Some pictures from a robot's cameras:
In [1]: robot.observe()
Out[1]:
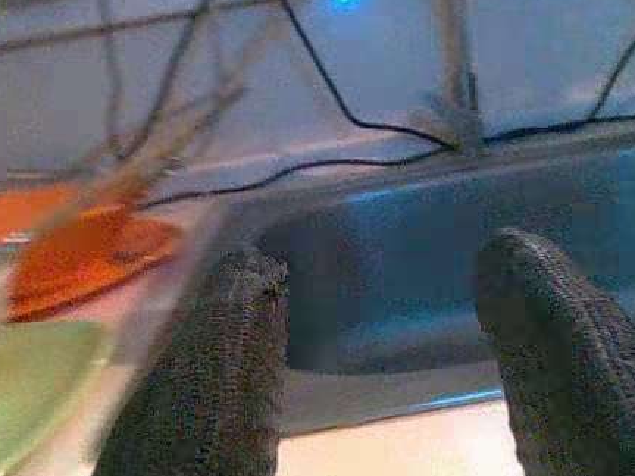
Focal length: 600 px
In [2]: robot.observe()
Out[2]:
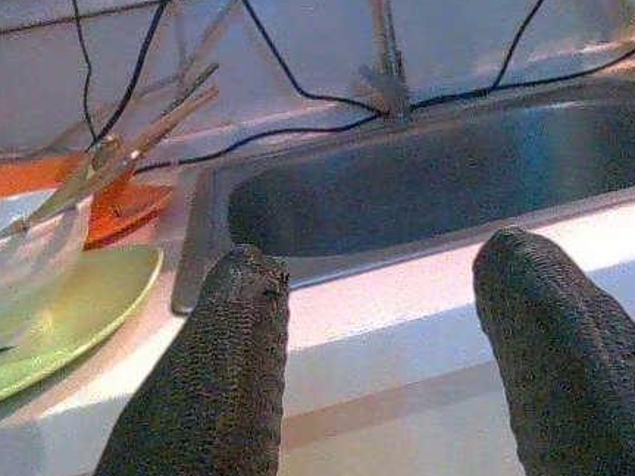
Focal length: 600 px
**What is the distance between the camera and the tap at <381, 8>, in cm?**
about 70.8 cm

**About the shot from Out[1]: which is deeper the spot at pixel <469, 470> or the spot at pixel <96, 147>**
the spot at pixel <96, 147>

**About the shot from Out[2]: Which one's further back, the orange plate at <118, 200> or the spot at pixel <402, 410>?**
the orange plate at <118, 200>

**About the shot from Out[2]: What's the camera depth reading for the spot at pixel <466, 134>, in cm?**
about 70.4 cm

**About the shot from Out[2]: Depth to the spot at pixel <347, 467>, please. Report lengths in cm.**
about 30.4 cm

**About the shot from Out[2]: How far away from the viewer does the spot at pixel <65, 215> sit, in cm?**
about 30.7 cm

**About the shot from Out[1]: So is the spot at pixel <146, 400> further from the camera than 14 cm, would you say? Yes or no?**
no

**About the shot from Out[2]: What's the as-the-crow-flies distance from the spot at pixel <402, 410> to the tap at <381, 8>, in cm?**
about 55.2 cm

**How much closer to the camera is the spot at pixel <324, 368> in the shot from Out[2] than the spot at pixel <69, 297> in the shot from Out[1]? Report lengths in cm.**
14.3 cm

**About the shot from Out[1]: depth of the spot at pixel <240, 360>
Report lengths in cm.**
about 7.1 cm

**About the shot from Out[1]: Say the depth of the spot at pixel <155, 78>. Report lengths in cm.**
about 61.6 cm

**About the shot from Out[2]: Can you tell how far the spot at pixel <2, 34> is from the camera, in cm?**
about 66.8 cm

